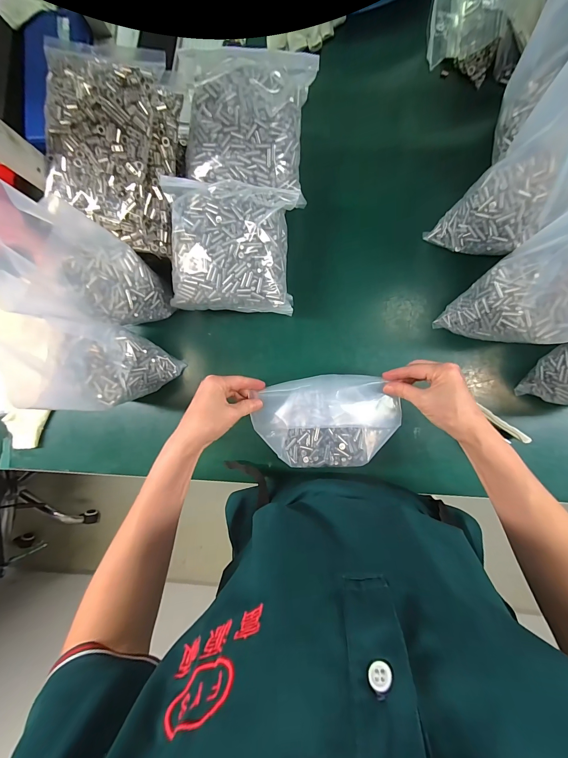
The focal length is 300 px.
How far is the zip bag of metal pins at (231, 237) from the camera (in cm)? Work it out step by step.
Endpoints: (163, 193), (300, 193)
True size: about 19.5 cm
Size in the image = 300 - 163 = 137 px
Distance from the camera = focal length * true size / size in the image = 300 * 19.5 / 137 = 42.7 cm
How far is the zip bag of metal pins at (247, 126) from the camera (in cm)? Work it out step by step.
Endpoints: (301, 52), (302, 206)
True size: about 21.3 cm
Size in the image = sqrt((302 - 301)^2 + (206 - 52)^2) = 154 px
Distance from the camera = focal length * true size / size in the image = 300 * 21.3 / 154 = 41.5 cm
